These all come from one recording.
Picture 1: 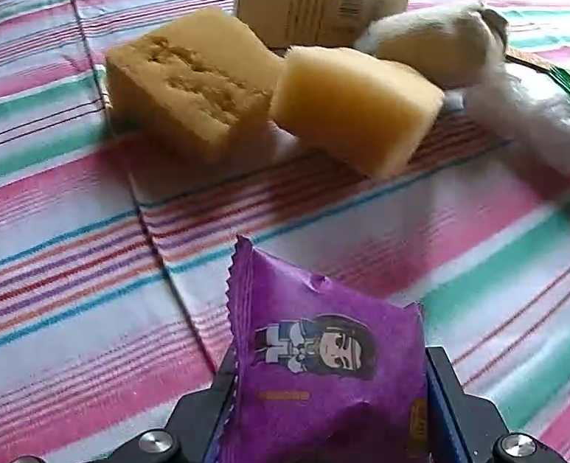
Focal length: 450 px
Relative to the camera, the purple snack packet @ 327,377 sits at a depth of 90 millimetres.
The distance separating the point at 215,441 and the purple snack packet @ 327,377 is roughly 26 millimetres.
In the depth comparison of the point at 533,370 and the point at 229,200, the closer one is the point at 533,370.
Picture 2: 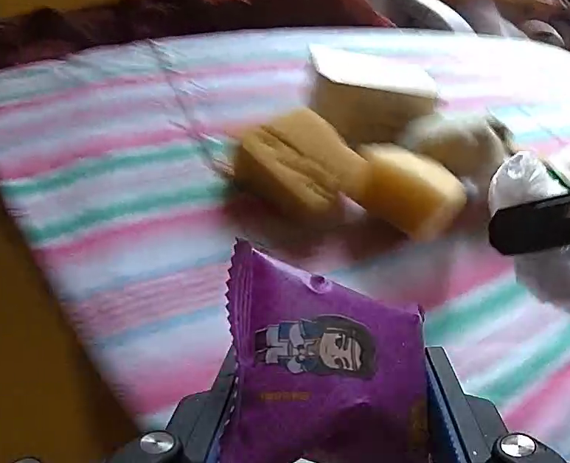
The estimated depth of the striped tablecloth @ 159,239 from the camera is 245 millimetres.
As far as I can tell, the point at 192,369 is 193 millimetres from the camera.
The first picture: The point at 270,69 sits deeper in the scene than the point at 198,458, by 106 millimetres.
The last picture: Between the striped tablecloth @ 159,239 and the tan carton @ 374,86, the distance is 190 millimetres.
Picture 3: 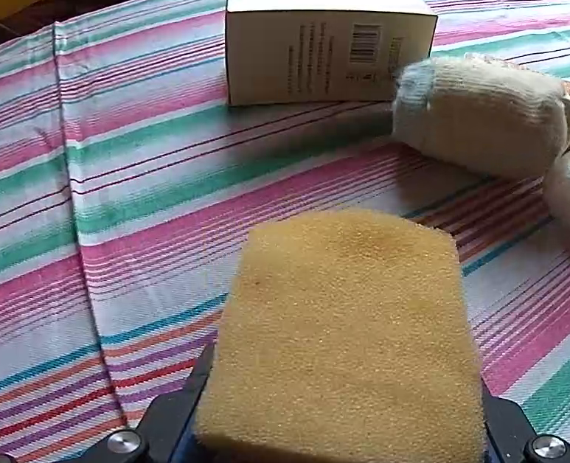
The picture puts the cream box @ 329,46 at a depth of 193 millimetres.
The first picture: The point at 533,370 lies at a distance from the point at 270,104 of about 138 millimetres.
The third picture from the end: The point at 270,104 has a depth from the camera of 172 millimetres.
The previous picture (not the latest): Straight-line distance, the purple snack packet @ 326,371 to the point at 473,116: 263 millimetres.
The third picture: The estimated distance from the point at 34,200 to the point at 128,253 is 59 millimetres.
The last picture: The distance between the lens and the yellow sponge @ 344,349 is 85 millimetres.
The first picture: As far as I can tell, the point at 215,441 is 79 millimetres from the camera.
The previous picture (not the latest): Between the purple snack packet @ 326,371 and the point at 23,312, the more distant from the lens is the point at 23,312.
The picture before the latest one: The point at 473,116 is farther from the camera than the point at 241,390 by 204 millimetres.
